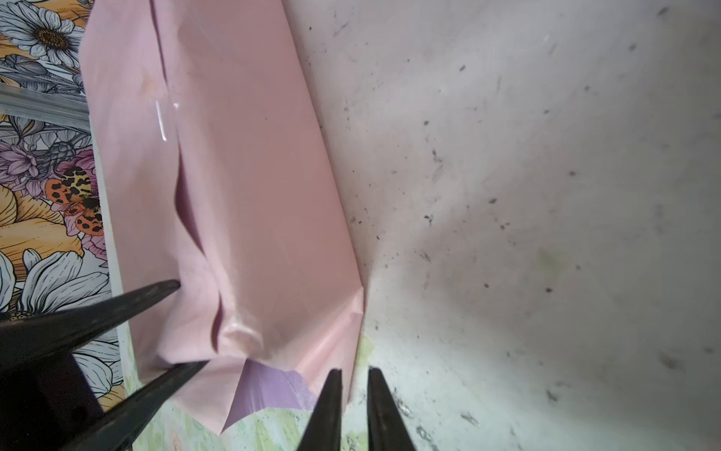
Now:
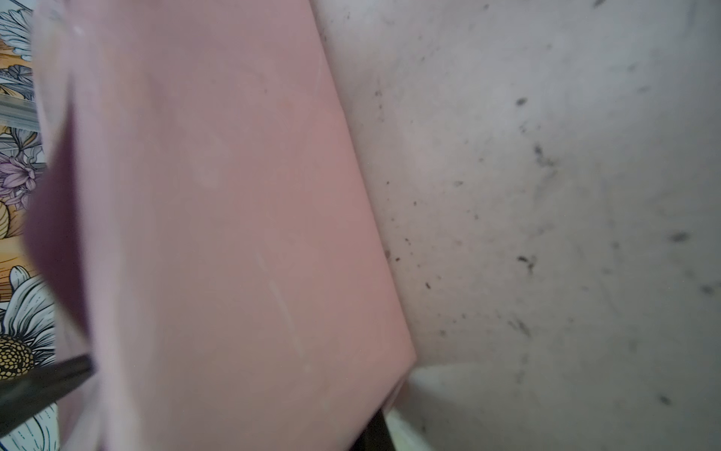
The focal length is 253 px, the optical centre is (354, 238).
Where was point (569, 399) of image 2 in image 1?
[447, 294]
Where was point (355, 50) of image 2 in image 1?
[331, 76]
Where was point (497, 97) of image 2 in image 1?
[414, 118]
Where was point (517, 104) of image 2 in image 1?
[424, 124]
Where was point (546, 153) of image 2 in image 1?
[438, 154]
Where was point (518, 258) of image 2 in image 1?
[424, 217]
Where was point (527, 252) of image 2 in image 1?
[428, 213]
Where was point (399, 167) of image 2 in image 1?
[360, 161]
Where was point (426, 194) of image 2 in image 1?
[376, 179]
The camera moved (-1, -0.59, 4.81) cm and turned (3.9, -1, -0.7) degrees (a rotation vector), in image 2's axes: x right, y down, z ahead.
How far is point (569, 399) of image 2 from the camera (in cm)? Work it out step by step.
Same point in image 1: (447, 294)
Lens distortion: small, but non-square pixels can throw off triangulation
Depth by eye ≈ 6.3 cm
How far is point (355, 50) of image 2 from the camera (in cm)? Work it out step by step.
Same point in image 1: (331, 76)
Lens distortion: small, but non-square pixels can throw off triangulation
Depth by eye ≈ 10.0 cm
